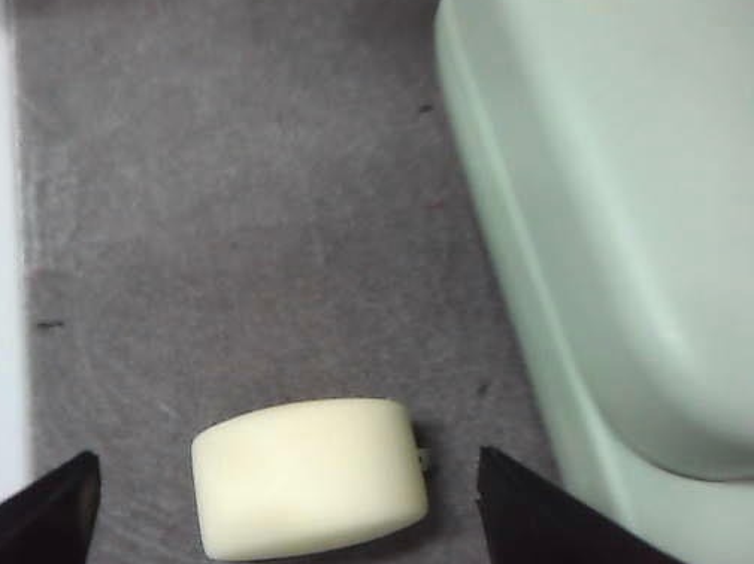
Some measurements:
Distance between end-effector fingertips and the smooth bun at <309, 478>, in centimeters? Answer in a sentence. The gap between the jaw tips and the smooth bun at <309, 478> is about 4.3 cm.
